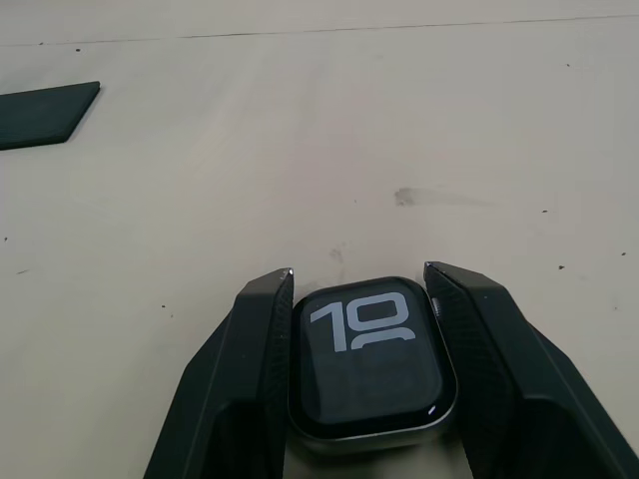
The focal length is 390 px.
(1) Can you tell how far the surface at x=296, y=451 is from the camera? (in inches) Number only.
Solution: 3.4
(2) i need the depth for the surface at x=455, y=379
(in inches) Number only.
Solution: 3.1
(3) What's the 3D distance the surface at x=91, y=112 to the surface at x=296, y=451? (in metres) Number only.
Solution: 0.203
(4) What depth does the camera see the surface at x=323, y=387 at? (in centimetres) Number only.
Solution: 8.0
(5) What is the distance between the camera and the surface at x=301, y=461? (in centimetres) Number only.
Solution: 8.7
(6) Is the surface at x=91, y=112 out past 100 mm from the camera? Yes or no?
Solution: Yes.
